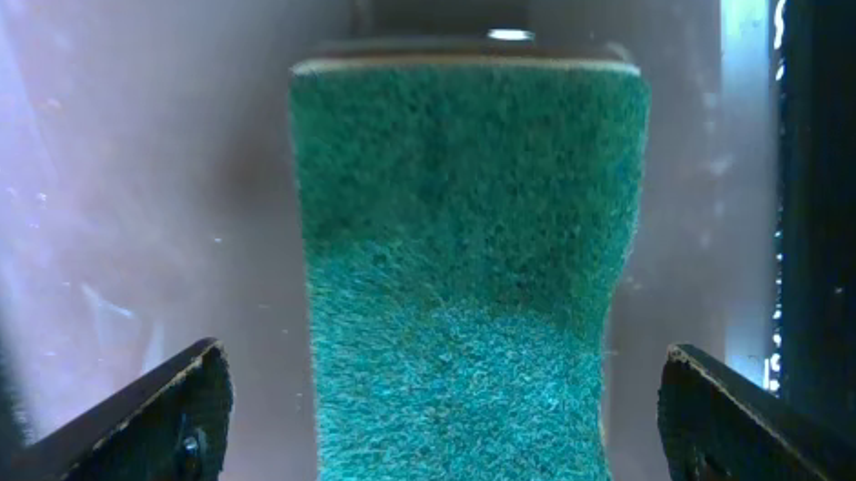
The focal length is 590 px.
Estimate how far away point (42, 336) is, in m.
0.13
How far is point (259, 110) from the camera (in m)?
0.12
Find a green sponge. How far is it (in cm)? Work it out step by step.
Position in the image: (470, 157)
Opposite edges: (308, 272), (620, 272)
Span in the image = 620 - 308 = 312 px
True span ~ 5.2 cm
Distance from the camera = focal length * true span / span in the image = 590 * 5.2 / 312 = 9.8 cm
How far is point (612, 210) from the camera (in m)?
0.10
